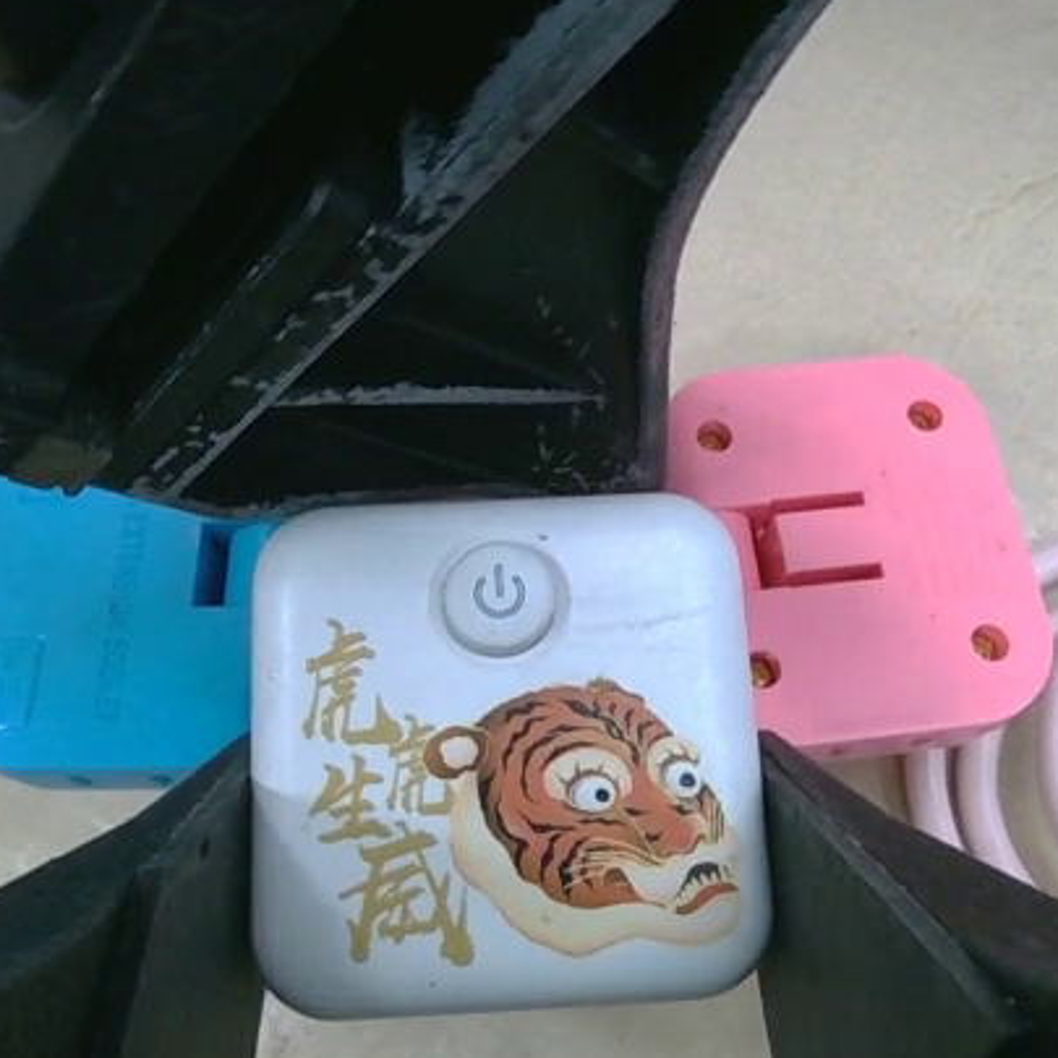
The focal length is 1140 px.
[request] I need the width of the glossy tiger-printed white charger cube seen at column 505, row 766. Use a full sentence.
[reply] The width of the glossy tiger-printed white charger cube seen at column 505, row 766 is 0.054 m.
[request] Estimate depth: the blue block seen at column 90, row 693. Use a full sentence.
[reply] The distance from the camera to the blue block seen at column 90, row 693 is 0.164 m.
[request] From where this photo was taken, how far away is the glossy tiger-printed white charger cube seen at column 505, row 766? Use a full sentence.
[reply] In camera coordinates, the glossy tiger-printed white charger cube seen at column 505, row 766 has a depth of 0.120 m.
